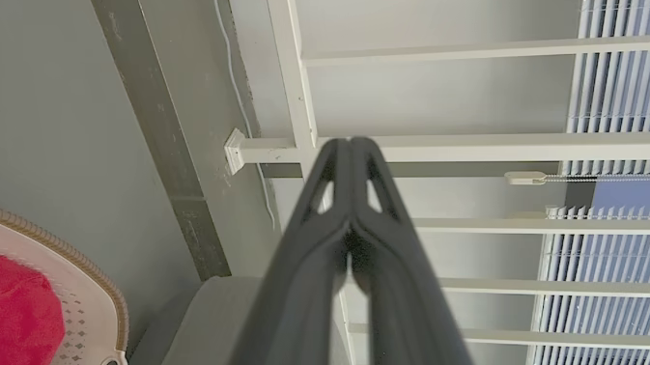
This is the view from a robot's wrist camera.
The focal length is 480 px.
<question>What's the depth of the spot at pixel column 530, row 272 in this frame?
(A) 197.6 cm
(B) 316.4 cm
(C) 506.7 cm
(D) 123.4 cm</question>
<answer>(D)</answer>
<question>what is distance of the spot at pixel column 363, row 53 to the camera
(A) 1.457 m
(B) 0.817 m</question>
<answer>(B)</answer>
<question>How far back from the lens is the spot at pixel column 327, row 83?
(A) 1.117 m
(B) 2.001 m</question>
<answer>(A)</answer>
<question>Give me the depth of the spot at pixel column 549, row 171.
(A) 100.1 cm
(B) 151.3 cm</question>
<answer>(A)</answer>
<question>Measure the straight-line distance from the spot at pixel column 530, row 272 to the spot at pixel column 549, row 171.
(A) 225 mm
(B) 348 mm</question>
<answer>(B)</answer>
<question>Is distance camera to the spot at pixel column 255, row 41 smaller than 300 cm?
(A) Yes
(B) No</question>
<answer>(A)</answer>
